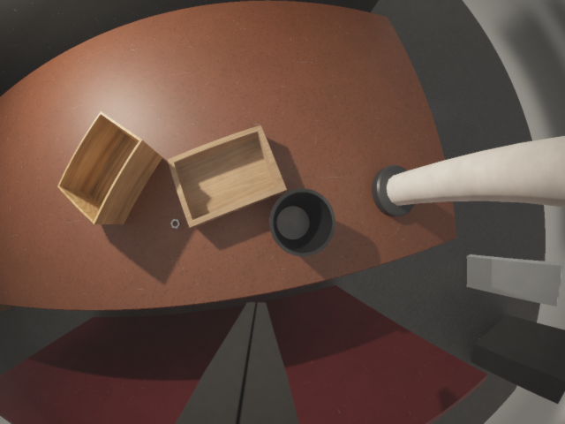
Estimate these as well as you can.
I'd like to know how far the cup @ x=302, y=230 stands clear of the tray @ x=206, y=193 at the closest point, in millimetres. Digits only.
9
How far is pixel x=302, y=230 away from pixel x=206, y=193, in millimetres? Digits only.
154
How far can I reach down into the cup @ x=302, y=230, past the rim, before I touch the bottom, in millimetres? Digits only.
62
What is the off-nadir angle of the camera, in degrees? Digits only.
10
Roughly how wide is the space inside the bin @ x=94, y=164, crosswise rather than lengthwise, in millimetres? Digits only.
91
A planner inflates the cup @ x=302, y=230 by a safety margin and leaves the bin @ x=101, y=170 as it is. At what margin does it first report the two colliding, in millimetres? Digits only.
186
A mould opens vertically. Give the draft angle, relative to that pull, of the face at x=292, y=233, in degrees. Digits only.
89
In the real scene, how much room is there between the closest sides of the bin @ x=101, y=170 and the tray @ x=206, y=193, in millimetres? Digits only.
26
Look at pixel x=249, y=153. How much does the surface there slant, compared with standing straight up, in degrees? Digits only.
90
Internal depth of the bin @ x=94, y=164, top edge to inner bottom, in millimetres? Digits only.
78
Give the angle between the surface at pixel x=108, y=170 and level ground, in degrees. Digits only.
0
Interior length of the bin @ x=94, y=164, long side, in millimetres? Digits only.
119
